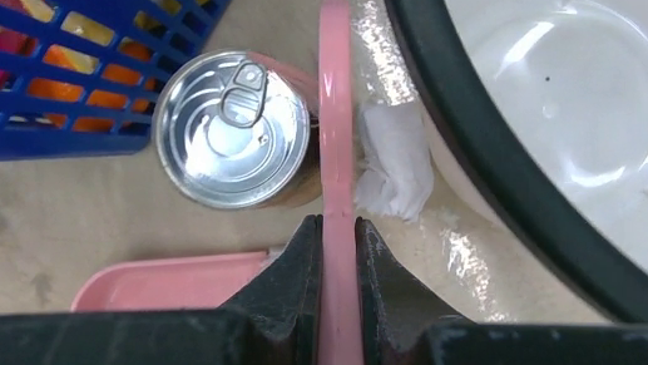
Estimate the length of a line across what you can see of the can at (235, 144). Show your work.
Actual size ≈ 7.1 cm
Edge pixels: (233, 51), (237, 208)
Size in pixels = √((237 - 233)² + (208 - 51)²) = 157 px
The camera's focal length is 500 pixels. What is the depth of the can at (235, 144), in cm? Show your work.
Distance from the camera = focal length · actual size / size in pixels = 500 · 7.1 / 157 = 22.6 cm
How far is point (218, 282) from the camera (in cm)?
32.8
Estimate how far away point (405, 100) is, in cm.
32.2
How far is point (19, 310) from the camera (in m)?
0.34
